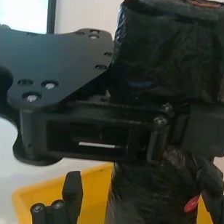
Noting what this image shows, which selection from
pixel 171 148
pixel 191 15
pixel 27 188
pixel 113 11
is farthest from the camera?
pixel 113 11

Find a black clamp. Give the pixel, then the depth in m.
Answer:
[179, 55], 0.096 m

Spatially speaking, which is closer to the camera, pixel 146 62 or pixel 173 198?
pixel 146 62

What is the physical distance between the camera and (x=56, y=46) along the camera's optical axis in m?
0.126

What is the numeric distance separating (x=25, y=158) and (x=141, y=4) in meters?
0.065

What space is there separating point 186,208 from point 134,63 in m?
0.078

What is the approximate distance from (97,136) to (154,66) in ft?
0.103

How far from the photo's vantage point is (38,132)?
3.66 inches

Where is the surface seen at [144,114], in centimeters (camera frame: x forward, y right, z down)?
(9.8, 1.1, 0.1)

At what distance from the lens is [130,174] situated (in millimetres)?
132

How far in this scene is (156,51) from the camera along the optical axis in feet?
0.319

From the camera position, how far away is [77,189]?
157 mm

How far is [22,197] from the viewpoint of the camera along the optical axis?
1.200 ft

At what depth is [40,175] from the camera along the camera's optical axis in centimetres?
49.1

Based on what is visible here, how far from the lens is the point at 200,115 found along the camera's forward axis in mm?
102

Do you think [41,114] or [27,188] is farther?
[27,188]

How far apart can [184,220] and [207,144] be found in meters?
0.051

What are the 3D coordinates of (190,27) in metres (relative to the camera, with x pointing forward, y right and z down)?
(0.091, 0.025, -0.027)
